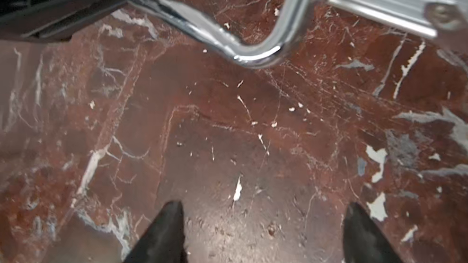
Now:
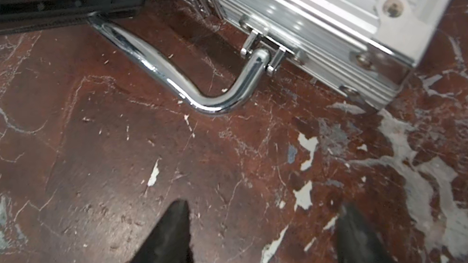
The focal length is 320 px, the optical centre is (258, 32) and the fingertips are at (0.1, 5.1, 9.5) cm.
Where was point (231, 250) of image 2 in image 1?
[312, 260]
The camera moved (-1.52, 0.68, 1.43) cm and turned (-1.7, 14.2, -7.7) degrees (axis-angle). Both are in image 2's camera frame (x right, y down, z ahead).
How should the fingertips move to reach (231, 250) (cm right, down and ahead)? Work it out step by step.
In image 1: (312, 260)
Lens distortion: small, but non-square pixels can throw off triangulation
Estimated depth ≈ 16.0 cm
Right of the camera ≈ -1.3 cm
Down from the camera ≈ 10.2 cm
Offset = (right, down, depth) - fingertips = (-1.3, 10.2, 16.0) - (0.1, 5.1, 9.5) = (-1.4, 5.1, 6.5) cm
Between the fingers? no
